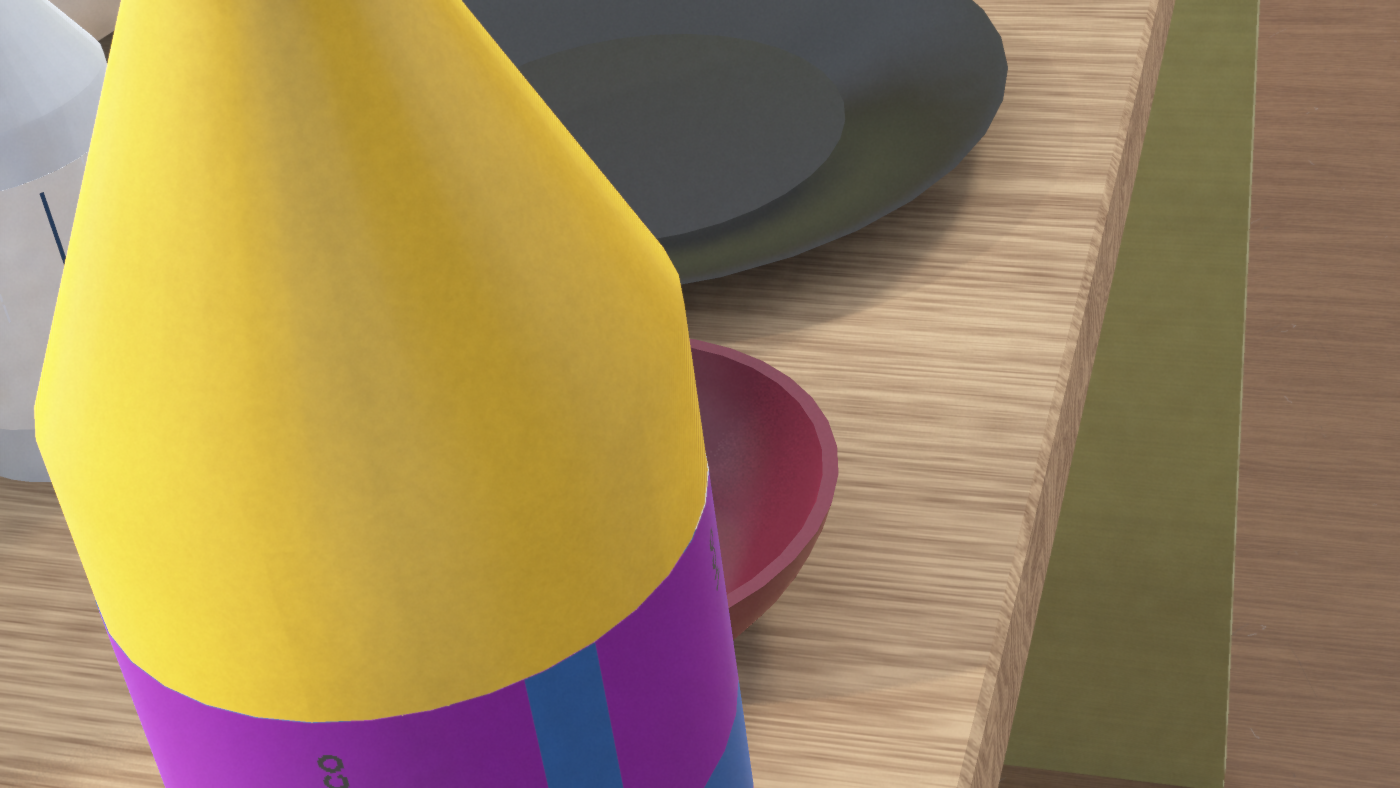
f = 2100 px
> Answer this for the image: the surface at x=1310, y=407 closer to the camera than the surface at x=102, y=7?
no
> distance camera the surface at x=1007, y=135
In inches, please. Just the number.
21.9
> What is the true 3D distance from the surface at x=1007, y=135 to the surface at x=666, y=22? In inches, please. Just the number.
4.7
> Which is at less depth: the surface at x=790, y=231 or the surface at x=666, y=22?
surface at x=790, y=231
